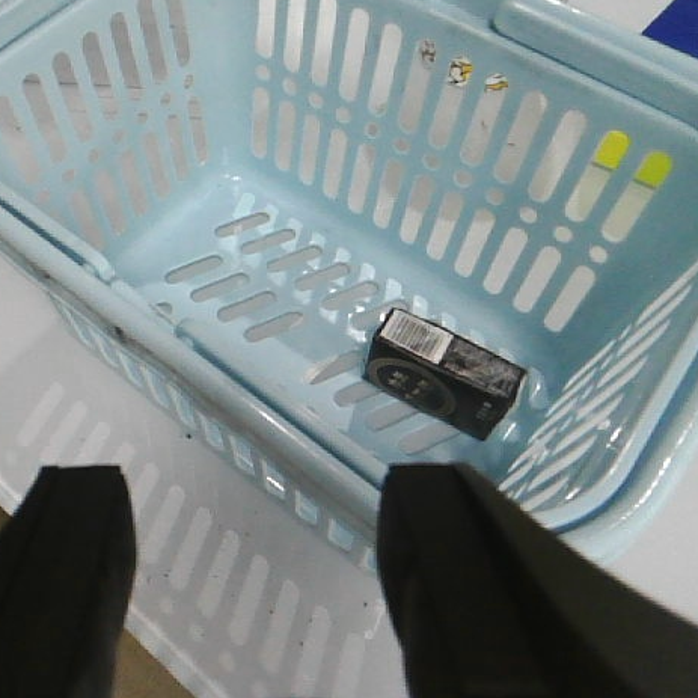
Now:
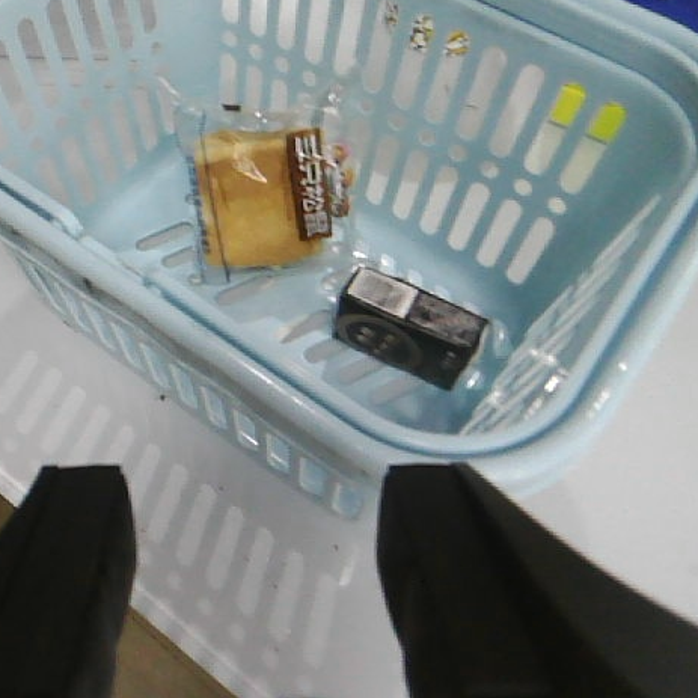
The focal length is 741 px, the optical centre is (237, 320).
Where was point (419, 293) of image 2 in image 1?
[454, 338]
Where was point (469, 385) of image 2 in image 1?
[505, 436]
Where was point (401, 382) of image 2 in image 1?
[434, 429]
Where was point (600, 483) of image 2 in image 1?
[639, 541]
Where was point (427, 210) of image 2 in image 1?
[462, 252]
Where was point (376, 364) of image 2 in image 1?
[408, 409]
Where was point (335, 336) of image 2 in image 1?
[366, 379]
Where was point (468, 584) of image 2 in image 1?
on the gripper
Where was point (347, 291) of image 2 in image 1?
[380, 334]
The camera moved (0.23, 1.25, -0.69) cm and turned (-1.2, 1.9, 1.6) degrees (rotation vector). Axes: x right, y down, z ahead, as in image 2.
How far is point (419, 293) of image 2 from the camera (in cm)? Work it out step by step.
In image 1: (454, 338)
Lens distortion: small
Without the rotation = (454, 338) rotated by (1.2, -1.9, -1.6) degrees = (428, 317)
Parallax in y = 317 - 293 = 24 px
Pixels from centre = 317 - 320 = -3 px
Depth = (focal length * move down - pixels from centre * move ahead) / parallax = (741 * 1.25 - (-3) * (-0.69)) / 24 = (926.25 - 2.07) / 24 = 924.18 / 24 = 38.5 cm
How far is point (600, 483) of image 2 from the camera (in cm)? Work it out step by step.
In image 1: (639, 541)
Lens distortion: small
Without the rotation = (639, 541) rotated by (1.2, -1.9, -1.6) degrees = (611, 510)
Parallax in y = 510 - 483 = 27 px
Pixels from centre = 510 - 320 = 190 px
Depth = (focal length * move down - pixels from centre * move ahead) / parallax = (741 * 1.25 - 190 * (-0.69)) / 27 = (926.25 - (-131.1)) / 27 = 1057.35 / 27 = 39.2 cm
